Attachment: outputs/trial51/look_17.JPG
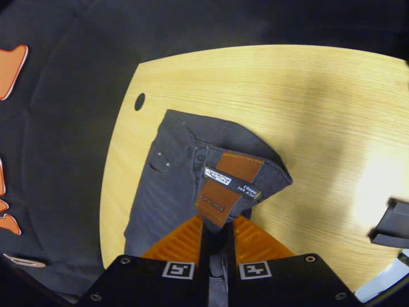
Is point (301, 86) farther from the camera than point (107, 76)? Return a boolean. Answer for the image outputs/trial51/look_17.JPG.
False
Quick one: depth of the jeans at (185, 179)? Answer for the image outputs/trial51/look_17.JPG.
Looks like 10.9 inches.
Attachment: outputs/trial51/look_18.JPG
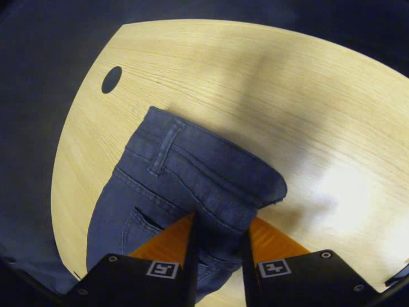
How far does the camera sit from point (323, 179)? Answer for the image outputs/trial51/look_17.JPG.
6.2 inches or so.
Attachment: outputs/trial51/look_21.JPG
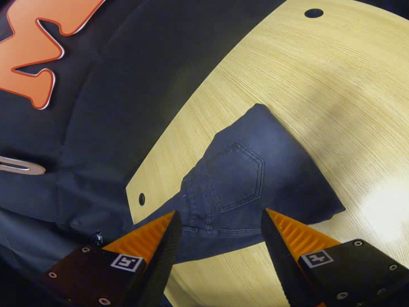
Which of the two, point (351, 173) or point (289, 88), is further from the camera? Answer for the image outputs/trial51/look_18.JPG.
Point (289, 88) is farther.
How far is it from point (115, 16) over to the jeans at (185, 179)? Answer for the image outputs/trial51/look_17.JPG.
~23.0 inches
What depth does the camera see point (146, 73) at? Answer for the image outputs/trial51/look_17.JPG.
Depth: 18.1 inches.
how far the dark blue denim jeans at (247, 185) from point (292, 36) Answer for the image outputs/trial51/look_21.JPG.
That's roughly 15.6 inches.
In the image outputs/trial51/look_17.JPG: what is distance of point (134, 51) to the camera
It's 19.5 inches away.
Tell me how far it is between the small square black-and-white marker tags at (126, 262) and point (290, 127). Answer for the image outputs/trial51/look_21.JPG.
It's about 12.1 inches.
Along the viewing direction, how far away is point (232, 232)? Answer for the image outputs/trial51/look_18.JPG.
4.8 inches.
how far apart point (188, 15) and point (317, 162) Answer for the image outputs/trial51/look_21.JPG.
That's roughly 16.9 inches.
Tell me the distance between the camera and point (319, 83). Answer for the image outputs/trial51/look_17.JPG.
6.6 inches from the camera.
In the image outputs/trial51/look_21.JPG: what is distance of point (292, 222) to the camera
4.6 inches from the camera.
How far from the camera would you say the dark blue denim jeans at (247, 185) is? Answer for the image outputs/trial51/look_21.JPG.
It's roughly 11.1 inches from the lens.
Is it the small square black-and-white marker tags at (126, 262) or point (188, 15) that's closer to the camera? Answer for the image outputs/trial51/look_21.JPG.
That would be the small square black-and-white marker tags at (126, 262).
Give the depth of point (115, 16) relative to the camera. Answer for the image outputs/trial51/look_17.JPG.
13.7 inches or so.
